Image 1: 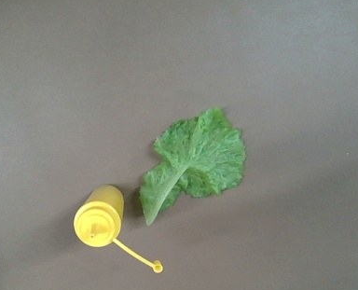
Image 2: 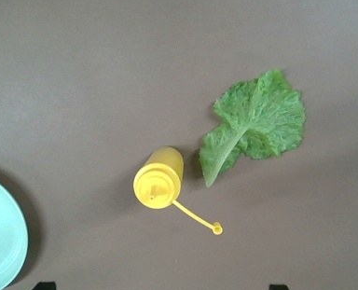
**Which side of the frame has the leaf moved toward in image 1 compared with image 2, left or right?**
left

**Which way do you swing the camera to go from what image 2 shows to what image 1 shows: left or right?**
right

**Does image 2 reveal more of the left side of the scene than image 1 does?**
yes

